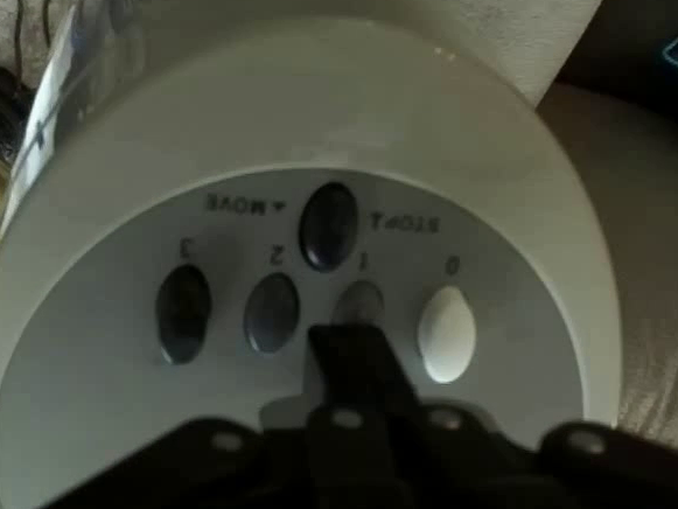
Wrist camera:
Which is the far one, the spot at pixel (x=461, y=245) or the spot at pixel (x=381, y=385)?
The spot at pixel (x=461, y=245)
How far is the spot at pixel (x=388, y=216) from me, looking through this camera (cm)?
Around 16.6 cm
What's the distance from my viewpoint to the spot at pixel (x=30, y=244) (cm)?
Around 15.1 cm
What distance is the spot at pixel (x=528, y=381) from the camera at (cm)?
Around 18.6 cm
